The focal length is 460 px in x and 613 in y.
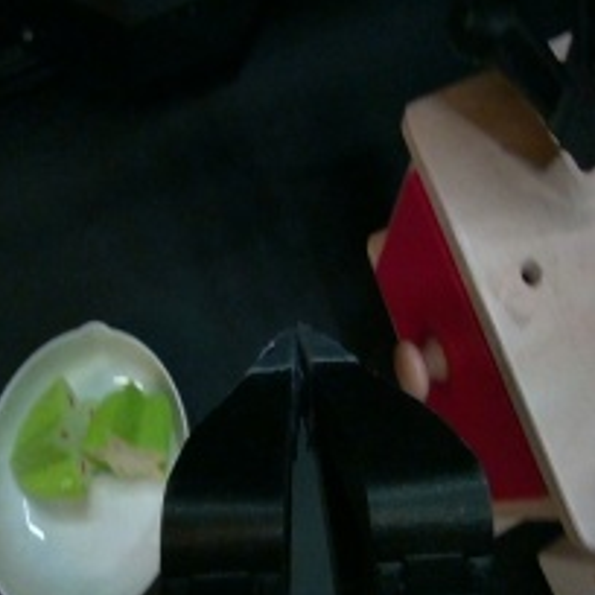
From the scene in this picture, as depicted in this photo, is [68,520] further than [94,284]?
No

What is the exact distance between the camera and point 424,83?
1.174 feet

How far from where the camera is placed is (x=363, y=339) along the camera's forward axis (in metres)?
0.295

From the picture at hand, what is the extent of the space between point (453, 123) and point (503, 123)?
0.072ft

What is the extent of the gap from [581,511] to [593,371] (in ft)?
0.129

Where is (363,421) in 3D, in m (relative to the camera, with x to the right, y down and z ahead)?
(0.013, 0.018, 0.089)

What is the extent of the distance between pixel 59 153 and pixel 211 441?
307 mm

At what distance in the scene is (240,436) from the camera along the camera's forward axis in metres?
0.085

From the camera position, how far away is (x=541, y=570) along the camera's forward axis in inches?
10.23

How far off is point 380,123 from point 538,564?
0.237m

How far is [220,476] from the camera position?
74 millimetres

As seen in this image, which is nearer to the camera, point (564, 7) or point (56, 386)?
point (56, 386)

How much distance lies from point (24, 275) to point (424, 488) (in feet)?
0.998

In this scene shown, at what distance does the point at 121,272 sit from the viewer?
0.986ft

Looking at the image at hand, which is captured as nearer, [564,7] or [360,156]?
[360,156]

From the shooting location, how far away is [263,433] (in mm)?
86

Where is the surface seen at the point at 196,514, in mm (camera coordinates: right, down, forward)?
(-16, 25, 70)

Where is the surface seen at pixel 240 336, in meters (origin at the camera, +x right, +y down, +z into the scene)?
(-0.036, 0.019, 0.291)

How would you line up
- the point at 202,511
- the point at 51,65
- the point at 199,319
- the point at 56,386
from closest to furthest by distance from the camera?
the point at 202,511
the point at 56,386
the point at 199,319
the point at 51,65

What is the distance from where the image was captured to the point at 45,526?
24.7 centimetres

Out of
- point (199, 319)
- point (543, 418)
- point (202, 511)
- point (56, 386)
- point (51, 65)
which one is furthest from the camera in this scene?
point (51, 65)

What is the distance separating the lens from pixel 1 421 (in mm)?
243

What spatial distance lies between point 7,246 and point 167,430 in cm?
16.1
